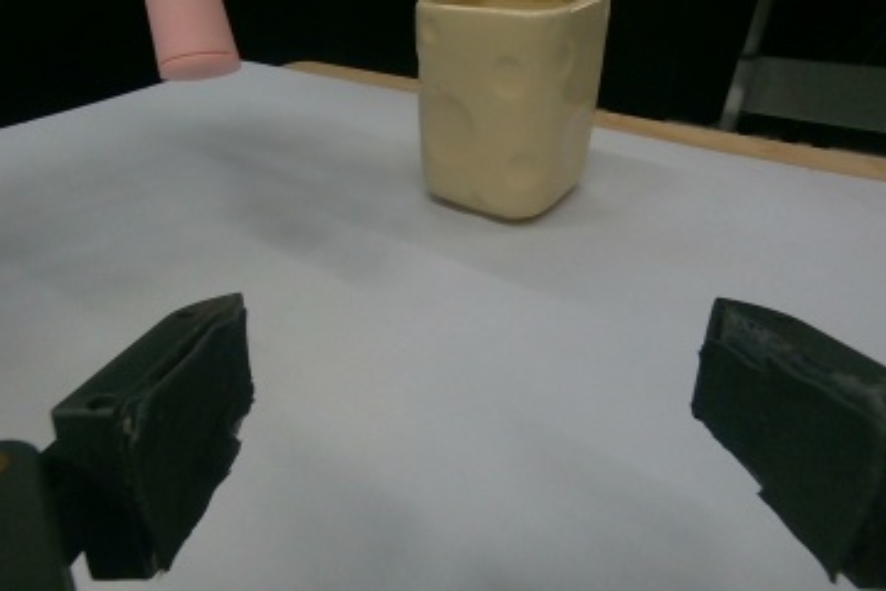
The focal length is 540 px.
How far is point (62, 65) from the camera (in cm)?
60.0
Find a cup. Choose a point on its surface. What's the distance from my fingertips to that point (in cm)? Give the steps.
Where the fingertips would meet: at (459, 326), depth ≈ 11.2 cm
Cup: at (510, 52), depth ≈ 24.9 cm
Ahead = object depth - fingertip depth = 24.9 - 11.2 = 13.7 cm
Right of the fingertips ≈ 3.5 cm
Down from the fingertips ≈ -12.0 cm
Distance = √(ahead² + right² + down²) = √(13.7² + 3.5² + (-12.0)²) = 18.5 cm
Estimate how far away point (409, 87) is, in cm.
57.5
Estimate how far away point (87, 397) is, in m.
0.06
